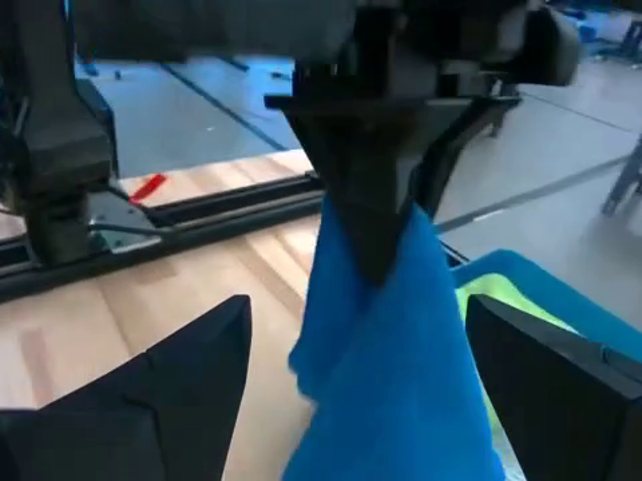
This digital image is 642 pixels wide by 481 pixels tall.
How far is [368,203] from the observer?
0.15 metres

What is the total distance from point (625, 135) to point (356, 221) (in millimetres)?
4363

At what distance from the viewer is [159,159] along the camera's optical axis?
2.54m

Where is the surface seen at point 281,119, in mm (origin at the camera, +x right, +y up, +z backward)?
(-305, 937, -3377)

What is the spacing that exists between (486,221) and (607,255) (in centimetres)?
63.3

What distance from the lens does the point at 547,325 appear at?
0.09 metres

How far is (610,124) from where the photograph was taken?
3.59 meters

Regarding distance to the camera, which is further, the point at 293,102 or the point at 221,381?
the point at 293,102

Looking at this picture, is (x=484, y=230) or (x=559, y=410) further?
(x=484, y=230)

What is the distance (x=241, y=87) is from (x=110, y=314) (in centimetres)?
388.0

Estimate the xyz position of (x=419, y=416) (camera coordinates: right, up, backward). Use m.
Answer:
(0.035, -0.062, -0.152)

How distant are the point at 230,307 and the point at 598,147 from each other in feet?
13.28

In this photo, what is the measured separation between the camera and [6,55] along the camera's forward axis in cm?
31.4

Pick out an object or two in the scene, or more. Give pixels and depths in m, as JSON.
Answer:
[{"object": "blue towel", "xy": [392, 349], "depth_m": 0.153}]

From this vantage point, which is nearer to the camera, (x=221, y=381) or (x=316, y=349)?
(x=221, y=381)

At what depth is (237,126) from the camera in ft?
10.35

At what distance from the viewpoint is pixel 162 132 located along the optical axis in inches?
113.13

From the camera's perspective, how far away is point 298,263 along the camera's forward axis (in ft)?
1.66
